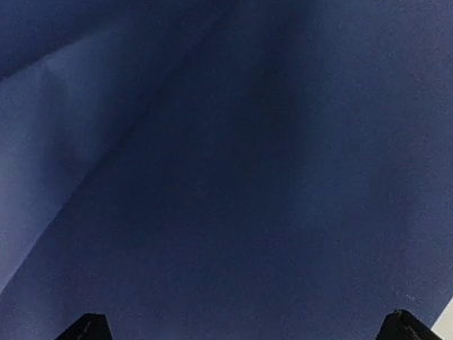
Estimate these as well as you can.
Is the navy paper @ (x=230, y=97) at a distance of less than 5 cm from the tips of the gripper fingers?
nope
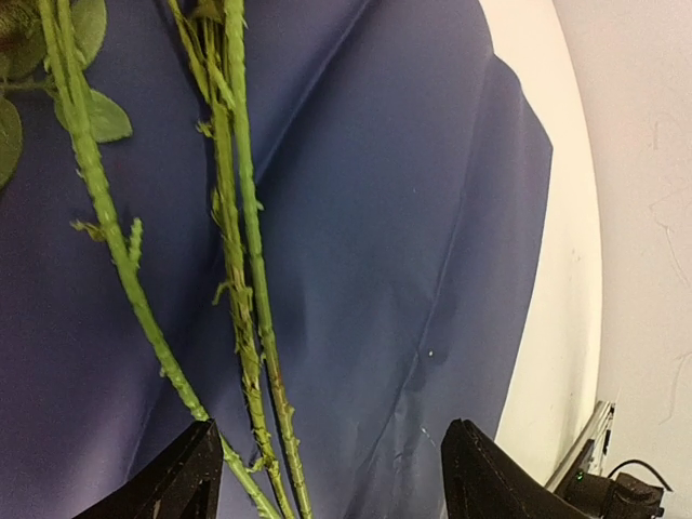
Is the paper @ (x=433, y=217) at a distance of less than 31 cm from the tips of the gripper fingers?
yep
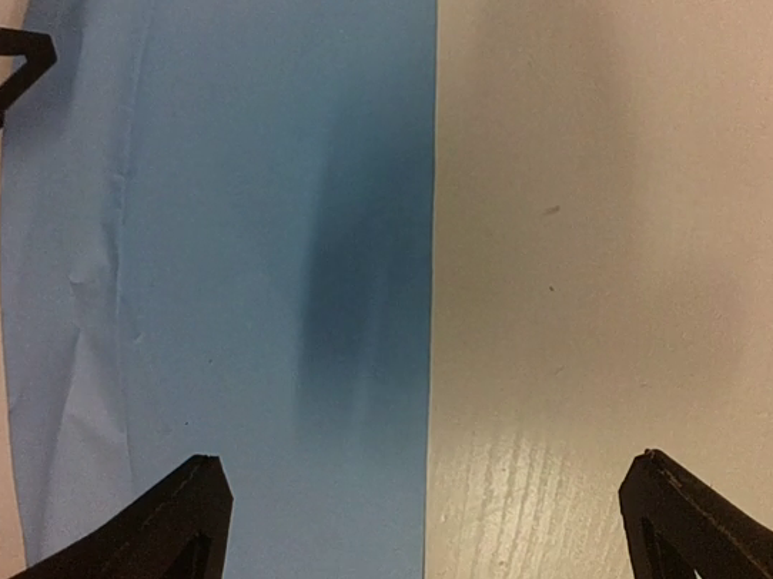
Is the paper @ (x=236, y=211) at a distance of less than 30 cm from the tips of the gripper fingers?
yep
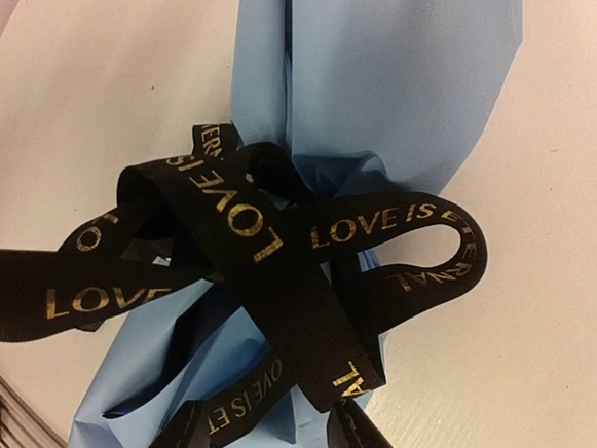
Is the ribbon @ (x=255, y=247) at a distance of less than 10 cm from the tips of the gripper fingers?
yep
